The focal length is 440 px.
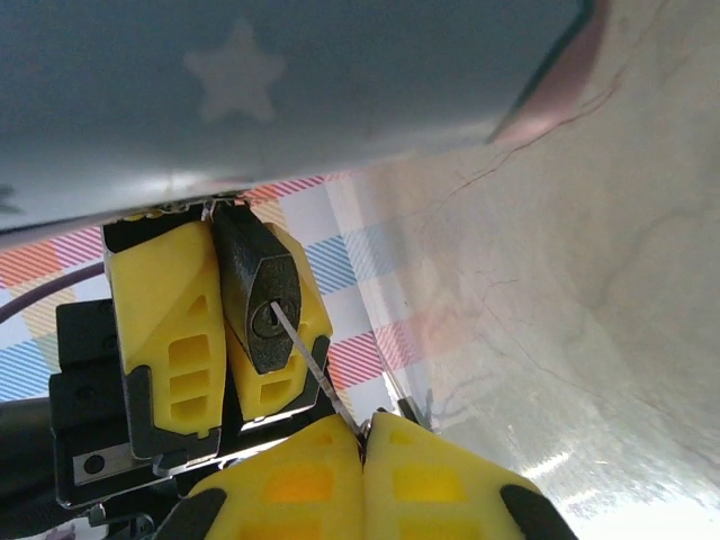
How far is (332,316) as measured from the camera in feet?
2.460

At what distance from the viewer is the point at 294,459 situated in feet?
0.236

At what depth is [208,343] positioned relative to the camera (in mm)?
112

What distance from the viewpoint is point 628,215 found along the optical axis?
63mm

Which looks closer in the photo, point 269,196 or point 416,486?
point 416,486

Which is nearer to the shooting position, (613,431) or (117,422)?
(613,431)

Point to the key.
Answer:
(316,371)

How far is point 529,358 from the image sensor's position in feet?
0.381

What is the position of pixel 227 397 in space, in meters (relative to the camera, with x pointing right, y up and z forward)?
(-0.041, -0.041, 0.142)

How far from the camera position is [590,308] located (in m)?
0.081

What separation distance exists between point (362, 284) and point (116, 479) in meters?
0.436

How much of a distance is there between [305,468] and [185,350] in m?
0.054

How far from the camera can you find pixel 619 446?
0.282 ft

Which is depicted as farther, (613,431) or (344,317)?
(344,317)

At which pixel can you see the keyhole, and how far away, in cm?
(272, 317), 9.6 cm

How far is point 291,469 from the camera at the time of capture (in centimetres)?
7.1

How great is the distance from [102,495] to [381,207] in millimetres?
184

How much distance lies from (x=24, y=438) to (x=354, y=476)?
190 mm

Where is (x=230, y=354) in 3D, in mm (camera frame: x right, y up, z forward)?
(-35, -23, 123)
